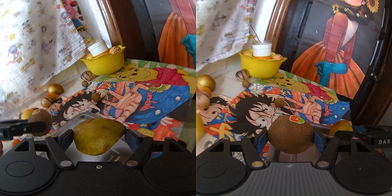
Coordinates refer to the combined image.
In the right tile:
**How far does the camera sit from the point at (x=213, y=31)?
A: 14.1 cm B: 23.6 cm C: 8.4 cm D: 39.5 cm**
B

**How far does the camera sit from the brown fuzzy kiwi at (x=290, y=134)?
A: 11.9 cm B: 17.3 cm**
A

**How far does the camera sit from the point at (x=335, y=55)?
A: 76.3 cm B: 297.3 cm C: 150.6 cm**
A

